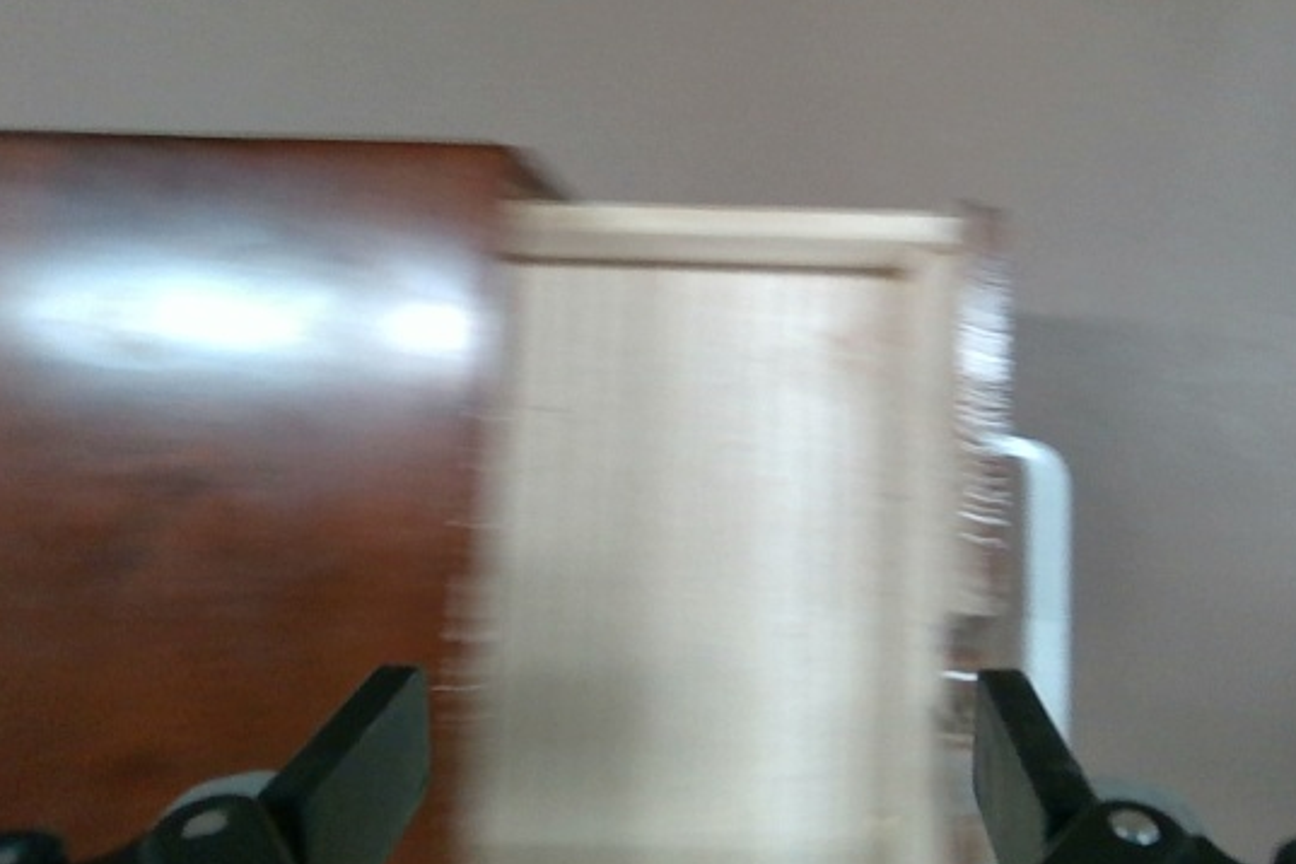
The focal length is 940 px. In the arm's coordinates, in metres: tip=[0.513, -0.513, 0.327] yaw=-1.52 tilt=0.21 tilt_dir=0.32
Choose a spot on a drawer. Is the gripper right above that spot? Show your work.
Drawer: pixel (703, 549)
Going straight down, the gripper lands at: (765, 579)
Offset right in the picture ≈ -0.024 m
Offset up in the picture ≈ 0.012 m
Picture right, in the arm's axes = (cos(yaw), sin(yaw)) = (cos(-1.52), sin(-1.52)) = (0.051, -0.999)
Picture up, in the arm's axes = (-sin(yaw), cos(yaw)) = (0.999, 0.051)
Move = offset right × picture right + offset up × picture up = -0.024 × (0.051, -0.999) + 0.012 × (0.999, 0.051) = (0.011, 0.025) m
New position = tip + move = (0.513, -0.513) + (0.011, 0.025) = (0.524, -0.488) m
Distance to move = √(0.011² + 0.025²) = 0.027 m
Lined up (within 0.02 m)? 0.027 ≥ 0.02, so no
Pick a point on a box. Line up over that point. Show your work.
Box: pixel (220, 498)
Going straight down, the gripper lands at: (765, 579)
Offset right in the picture ≈ -0.171 m
Offset up in the picture ≈ 0.038 m
Picture right, in the arm's axes = (cos(yaw), sin(yaw)) = (cos(-1.52), sin(-1.52)) = (0.051, -0.999)
Picture up, in the arm's axes = (-sin(yaw), cos(yaw)) = (0.999, 0.051)
Move = offset right × picture right + offset up × picture up = -0.171 × (0.051, -0.999) + 0.038 × (0.999, 0.051) = (0.029, 0.173) m
New position = tip + move = (0.513, -0.513) + (0.029, 0.173) = (0.542, -0.340) m
Distance to move = √(0.029² + 0.173²) = 0.175 m
Lined up before moving (within 0.02 m)? 0.175 ≥ 0.02, so no
